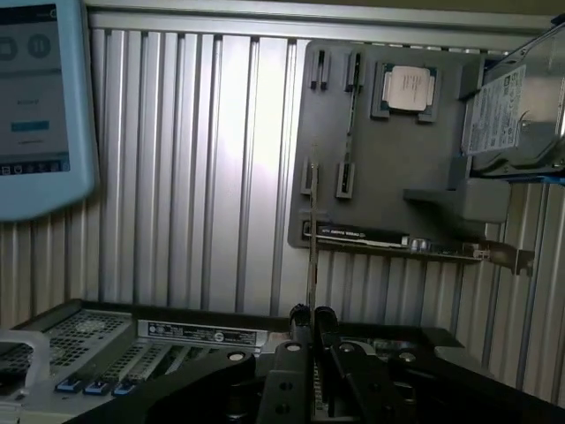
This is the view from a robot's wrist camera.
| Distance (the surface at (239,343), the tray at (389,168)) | 245 millimetres |
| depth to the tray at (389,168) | 359 millimetres |
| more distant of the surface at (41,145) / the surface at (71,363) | the surface at (41,145) |
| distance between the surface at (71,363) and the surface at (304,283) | 227 millimetres |
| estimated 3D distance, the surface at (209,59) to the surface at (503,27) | 303 millimetres |
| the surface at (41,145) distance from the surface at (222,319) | 256 millimetres |
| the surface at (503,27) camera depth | 349 millimetres |
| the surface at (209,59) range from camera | 368 millimetres |
